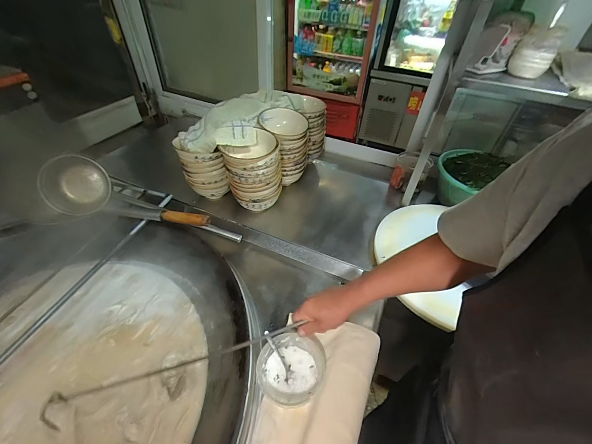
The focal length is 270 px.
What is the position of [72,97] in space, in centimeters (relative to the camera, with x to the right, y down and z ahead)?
(-102.5, -57.0, 124.8)

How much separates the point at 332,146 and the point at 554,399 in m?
1.15

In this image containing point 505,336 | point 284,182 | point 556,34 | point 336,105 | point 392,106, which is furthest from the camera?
point 336,105

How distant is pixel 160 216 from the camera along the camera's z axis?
79.6 cm

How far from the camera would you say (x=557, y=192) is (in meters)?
0.23

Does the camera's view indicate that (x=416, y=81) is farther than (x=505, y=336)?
Yes

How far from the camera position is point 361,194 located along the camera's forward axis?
42.72 inches

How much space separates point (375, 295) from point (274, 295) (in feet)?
1.15

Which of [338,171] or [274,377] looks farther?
[338,171]

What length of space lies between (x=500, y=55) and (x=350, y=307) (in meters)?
0.74

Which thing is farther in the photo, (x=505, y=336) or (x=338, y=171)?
(x=338, y=171)

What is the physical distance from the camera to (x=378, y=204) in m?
1.02

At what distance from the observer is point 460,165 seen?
0.95 metres

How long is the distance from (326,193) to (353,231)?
28.6cm

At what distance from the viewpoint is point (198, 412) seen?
25.08 inches

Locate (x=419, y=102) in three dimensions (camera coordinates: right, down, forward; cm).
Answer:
(98.0, -94.6, 216.1)

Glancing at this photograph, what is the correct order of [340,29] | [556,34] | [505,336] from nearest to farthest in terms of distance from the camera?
[505,336] < [556,34] < [340,29]

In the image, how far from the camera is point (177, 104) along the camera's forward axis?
1486 mm

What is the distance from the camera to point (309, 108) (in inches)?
43.12

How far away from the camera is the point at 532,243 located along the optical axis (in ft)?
0.83

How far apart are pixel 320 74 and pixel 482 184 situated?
1.93m

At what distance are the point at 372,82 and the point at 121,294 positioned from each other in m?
2.14

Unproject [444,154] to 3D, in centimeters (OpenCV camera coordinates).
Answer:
(53.4, -24.3, 97.8)
